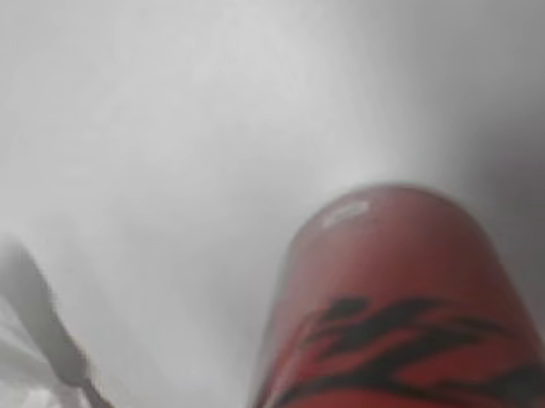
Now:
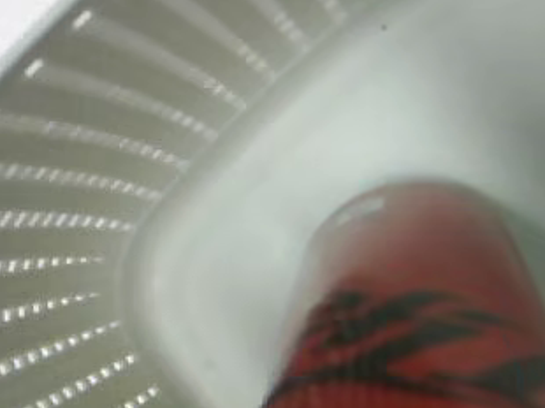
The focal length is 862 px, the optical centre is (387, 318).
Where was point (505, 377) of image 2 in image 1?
on the gripper
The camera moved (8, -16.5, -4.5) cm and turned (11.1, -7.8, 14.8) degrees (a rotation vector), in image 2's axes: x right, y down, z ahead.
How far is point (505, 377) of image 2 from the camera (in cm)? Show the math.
In image 1: it moves with the camera, so can't triangulate
Depth ≈ 10.5 cm
